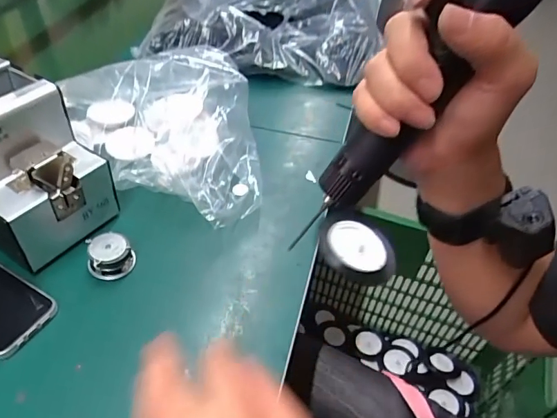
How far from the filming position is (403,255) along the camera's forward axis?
1122mm

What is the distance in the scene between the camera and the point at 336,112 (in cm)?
70.9

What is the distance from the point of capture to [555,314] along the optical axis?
0.376 meters

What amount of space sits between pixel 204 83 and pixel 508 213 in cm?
38.3

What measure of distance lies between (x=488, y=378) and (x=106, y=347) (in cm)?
101.8

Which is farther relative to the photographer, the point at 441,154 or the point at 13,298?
the point at 13,298

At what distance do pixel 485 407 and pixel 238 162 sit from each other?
0.910m

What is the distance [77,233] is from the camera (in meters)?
0.445

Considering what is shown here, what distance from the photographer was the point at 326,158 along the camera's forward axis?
619mm

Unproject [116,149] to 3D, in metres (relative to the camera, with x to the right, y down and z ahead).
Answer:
(-0.241, -0.087, 0.620)

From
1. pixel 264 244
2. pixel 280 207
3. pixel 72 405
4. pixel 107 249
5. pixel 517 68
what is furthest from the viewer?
pixel 280 207

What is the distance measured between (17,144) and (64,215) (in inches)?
3.25

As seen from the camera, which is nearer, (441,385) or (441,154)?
(441,154)

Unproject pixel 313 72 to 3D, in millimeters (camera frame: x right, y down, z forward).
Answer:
(53, -227, 773)

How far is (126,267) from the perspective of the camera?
434mm

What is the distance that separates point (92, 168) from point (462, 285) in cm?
38.4

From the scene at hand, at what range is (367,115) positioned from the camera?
0.931 feet

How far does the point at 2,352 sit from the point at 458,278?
0.427m

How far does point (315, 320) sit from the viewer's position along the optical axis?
1.249 meters

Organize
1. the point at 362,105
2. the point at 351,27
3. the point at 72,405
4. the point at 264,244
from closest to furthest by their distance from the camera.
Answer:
the point at 362,105, the point at 72,405, the point at 264,244, the point at 351,27

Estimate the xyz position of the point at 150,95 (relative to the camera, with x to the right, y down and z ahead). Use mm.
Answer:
(-172, -149, 575)

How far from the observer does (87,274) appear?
0.427 m

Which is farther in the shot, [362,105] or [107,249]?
[107,249]
